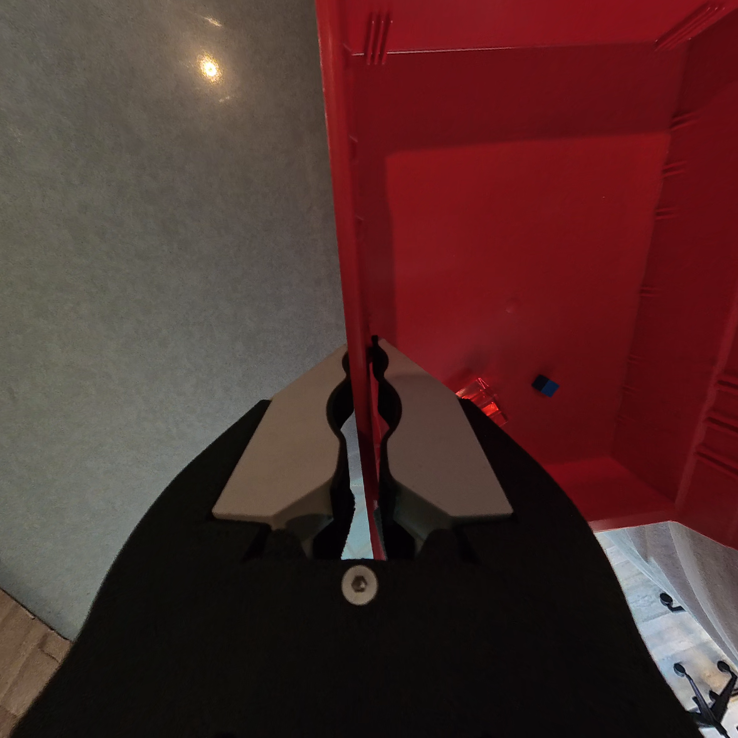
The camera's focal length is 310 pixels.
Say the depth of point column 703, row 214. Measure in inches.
Its depth is about 6.7 inches.
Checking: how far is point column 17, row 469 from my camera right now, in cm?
I'd say 20.5 centimetres.
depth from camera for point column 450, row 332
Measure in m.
I'd say 0.200 metres.
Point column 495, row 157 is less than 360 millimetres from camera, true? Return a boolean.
true
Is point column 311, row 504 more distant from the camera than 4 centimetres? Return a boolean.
true
